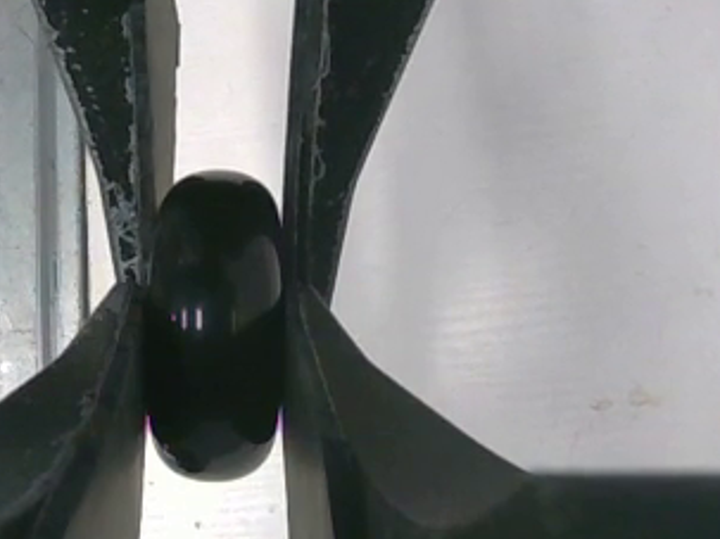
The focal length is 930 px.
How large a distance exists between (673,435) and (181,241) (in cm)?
24.4

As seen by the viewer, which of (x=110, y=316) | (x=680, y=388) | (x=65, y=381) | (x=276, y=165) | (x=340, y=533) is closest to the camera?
(x=340, y=533)

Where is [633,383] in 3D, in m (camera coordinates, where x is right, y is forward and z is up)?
(0.092, 0.338, -0.038)

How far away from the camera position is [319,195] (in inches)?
5.76

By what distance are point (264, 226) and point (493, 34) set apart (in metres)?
0.240

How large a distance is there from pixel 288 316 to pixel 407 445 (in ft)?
0.156

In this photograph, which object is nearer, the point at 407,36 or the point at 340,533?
the point at 340,533

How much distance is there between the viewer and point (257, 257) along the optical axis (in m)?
0.139

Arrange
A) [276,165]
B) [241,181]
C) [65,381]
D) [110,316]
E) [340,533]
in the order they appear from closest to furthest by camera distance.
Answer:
[340,533] → [65,381] → [110,316] → [241,181] → [276,165]

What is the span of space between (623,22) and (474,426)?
0.158 m

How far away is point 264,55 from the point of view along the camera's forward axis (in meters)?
0.369

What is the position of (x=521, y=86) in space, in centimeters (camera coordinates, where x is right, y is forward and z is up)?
(5.9, 35.4, 6.9)

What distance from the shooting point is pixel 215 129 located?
0.368 metres

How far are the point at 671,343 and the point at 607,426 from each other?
3.6 cm

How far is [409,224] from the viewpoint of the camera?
35.4cm

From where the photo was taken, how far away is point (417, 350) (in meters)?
0.349

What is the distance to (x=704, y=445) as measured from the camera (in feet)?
1.093

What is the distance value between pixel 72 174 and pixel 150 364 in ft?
0.877

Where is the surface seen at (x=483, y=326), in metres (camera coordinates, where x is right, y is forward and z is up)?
(0.043, 0.346, -0.020)

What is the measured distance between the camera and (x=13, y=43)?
39.1cm

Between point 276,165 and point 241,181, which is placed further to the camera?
point 276,165

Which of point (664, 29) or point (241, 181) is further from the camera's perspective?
point (664, 29)

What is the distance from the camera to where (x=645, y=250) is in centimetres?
34.2
